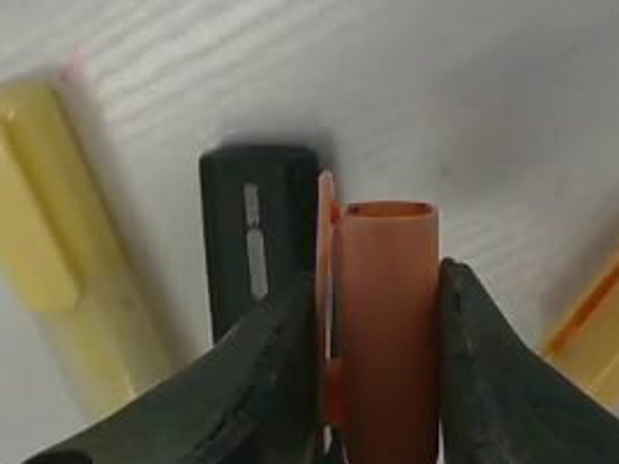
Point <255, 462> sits 91 mm from the camera.
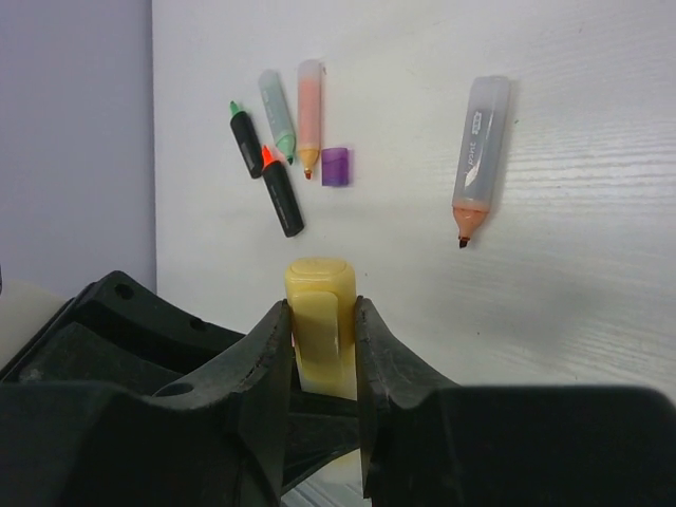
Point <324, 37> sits 361 mm from the camera.
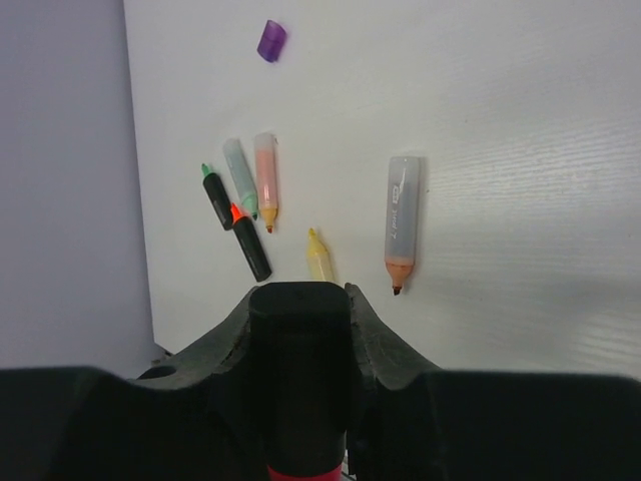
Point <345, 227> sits 344 mm from the camera.
